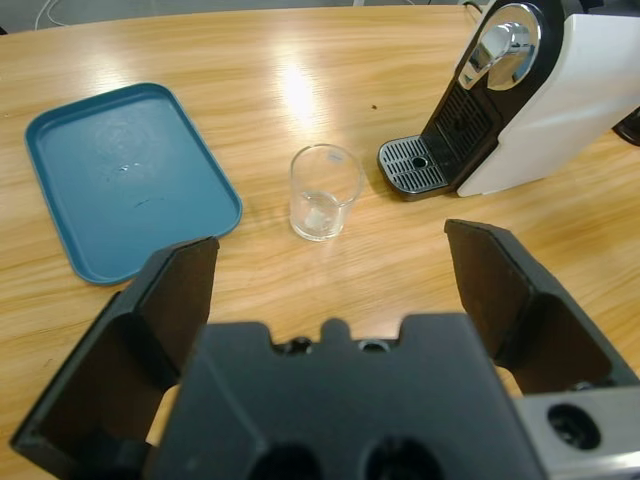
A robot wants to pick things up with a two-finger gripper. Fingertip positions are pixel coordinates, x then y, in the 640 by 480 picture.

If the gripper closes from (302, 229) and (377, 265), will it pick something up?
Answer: No

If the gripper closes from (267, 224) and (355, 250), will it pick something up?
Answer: No

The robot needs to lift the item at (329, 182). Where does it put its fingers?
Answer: [[281, 177], [366, 201]]

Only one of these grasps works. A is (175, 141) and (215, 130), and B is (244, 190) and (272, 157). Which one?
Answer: A

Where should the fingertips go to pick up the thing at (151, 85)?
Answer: [[192, 151], [215, 143]]

